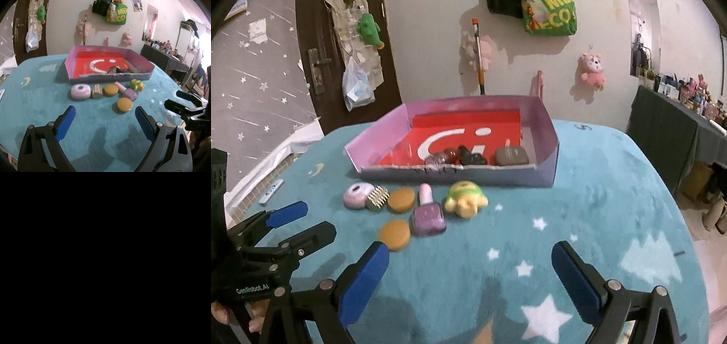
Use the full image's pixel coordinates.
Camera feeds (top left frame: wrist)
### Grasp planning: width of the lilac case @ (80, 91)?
0.050 metres wide.

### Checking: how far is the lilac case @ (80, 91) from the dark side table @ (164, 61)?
It's about 1.278 metres.

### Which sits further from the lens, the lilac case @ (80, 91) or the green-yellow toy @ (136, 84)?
Looks like the green-yellow toy.

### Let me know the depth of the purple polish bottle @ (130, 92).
It's roughly 0.209 metres from the lens.

